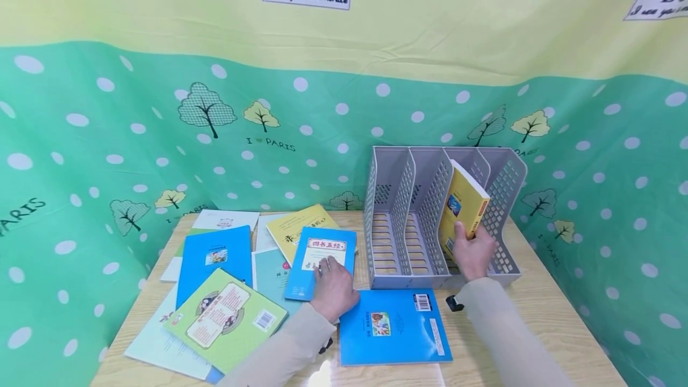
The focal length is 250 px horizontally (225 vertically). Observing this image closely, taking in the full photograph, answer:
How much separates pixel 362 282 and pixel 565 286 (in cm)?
54.5

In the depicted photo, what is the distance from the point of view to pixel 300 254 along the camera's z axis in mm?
616

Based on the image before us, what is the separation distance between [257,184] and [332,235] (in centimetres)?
25.2

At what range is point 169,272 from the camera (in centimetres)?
59.4

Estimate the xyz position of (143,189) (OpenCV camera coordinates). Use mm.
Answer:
(-504, -11, 616)

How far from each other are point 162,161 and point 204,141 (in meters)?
0.155

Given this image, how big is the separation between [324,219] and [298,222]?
0.241 ft

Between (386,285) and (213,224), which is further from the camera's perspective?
(213,224)

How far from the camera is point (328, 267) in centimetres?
55.7

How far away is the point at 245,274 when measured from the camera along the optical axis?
585 mm

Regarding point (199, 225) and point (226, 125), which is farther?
point (199, 225)

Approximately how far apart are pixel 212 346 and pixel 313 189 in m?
0.428

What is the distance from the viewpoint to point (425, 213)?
2.259 ft

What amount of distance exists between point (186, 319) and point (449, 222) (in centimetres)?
60.0

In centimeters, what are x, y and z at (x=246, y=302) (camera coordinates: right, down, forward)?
(-21.3, 25.1, 52.2)

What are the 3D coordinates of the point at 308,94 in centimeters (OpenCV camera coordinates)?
(-7.7, -21.2, 48.3)

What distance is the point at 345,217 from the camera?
750 millimetres

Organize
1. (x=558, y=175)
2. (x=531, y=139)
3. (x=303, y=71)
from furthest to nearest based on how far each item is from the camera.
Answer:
1. (x=558, y=175)
2. (x=531, y=139)
3. (x=303, y=71)

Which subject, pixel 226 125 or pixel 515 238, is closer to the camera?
pixel 226 125

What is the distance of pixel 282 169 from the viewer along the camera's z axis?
2.141ft

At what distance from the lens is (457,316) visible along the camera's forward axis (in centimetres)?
55.4

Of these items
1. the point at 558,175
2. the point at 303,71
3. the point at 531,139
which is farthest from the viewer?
the point at 558,175

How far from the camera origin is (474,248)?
0.470 metres
